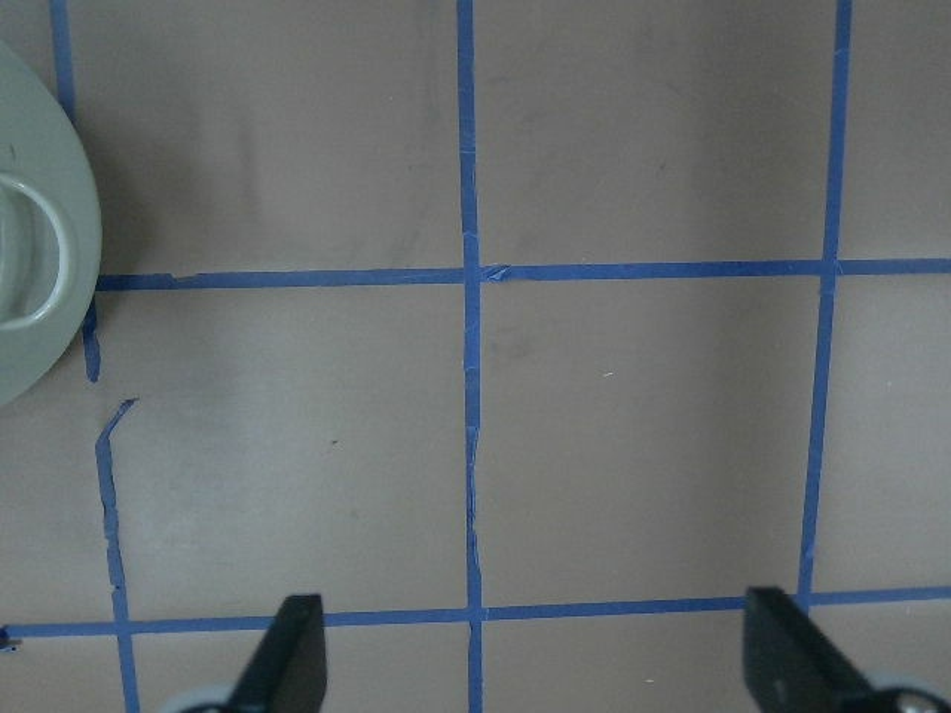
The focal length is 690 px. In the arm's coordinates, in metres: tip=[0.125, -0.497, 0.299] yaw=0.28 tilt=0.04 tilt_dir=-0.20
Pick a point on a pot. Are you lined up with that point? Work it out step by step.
Pot: at (31, 251)
Going straight down, the gripper lands at: (481, 393)
Error right in the picture ~ -0.222 m
Error up in the picture ~ 0.093 m
Picture right, in the arm's axes = (cos(yaw), sin(yaw)) = (cos(0.28), sin(0.28)) = (0.961, 0.276)
Picture up, in the arm's axes = (-sin(yaw), cos(yaw)) = (-0.276, 0.961)
Move = error right * picture right + error up * picture up = -0.222 * (0.961, 0.276) + 0.093 * (-0.276, 0.961) = (-0.239, 0.028) m
Goal = tip + move = (0.125, -0.497) + (-0.239, 0.028) = (-0.114, -0.469) m
Length of the move = sqrt((-0.239)**2 + 0.028**2) = 0.241 m
Lined up (within 0.02 m)? 0.241 >= 0.02, so no
